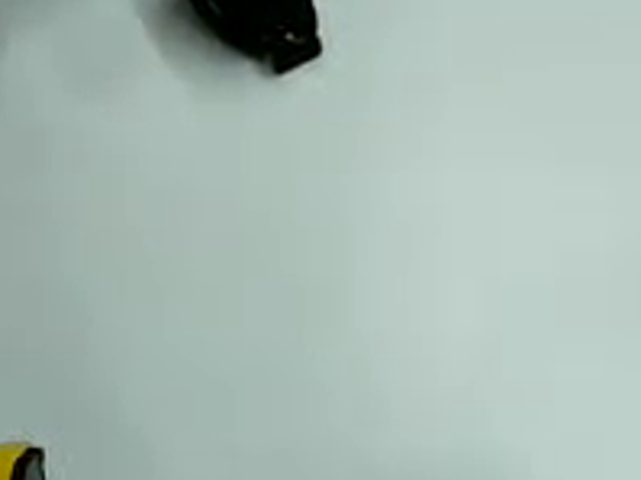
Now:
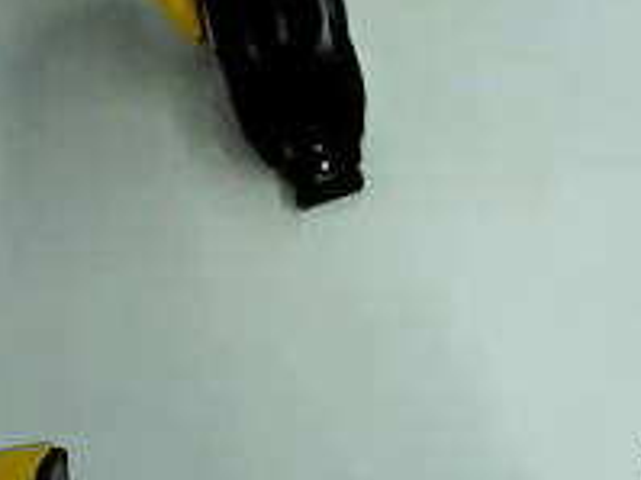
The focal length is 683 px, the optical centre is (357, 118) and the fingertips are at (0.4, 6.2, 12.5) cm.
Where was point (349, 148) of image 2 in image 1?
[307, 22]
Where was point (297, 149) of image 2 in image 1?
[268, 34]
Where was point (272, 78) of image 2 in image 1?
out of view
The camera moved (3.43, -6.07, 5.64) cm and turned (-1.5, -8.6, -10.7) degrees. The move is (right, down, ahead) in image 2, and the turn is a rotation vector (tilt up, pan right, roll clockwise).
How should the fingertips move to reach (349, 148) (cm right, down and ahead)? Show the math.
In image 1: (307, 22)
Lens distortion: small
Without the rotation = (307, 22) rotated by (1.5, 8.6, 10.7) degrees = (430, 5)
Disparity in y = 5 - 148 = -143 px
Pixels from centre = 5 - 118 = -113 px
Depth = (focal length × move down - pixels from centre × move ahead) / disparity = (683 × (-6.07) - (-113) × 5.64) / (-143) = (-4145.81 - (-637.32)) / (-143) = -3508.49 / (-143) = 24.5 cm
Right of the camera = (x - centre x) × depth / focal length = (349 - 357) × 24.5 / 683 = -0.3 cm
Down from the camera = (y - centre y) × depth / focal length = (148 - 118) × 24.5 / 683 = 1.1 cm
Offset = (right, down, depth) - fingertips = (-0.3, 1.1, 24.5) - (0.4, 6.2, 12.5) = (-0.7, -5.1, 12.0) cm
Between the fingers? no
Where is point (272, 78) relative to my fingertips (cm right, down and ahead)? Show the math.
In image 1: out of view, so can't triangulate
Depth ≈ 22.5 cm
Right of the camera = (x - centre x) × depth / focal length = (272 - 357) × 22.5 / 683 = -2.8 cm
Down from the camera = (y - centre y) × depth / focal length = (78 - 118) × 22.5 / 683 = -1.3 cm
Offset = (right, down, depth) - fingertips = (-2.8, -1.3, 22.5) - (0.4, 6.2, 12.5) = (-3.2, -7.5, 10.0) cm
Between the fingers? no
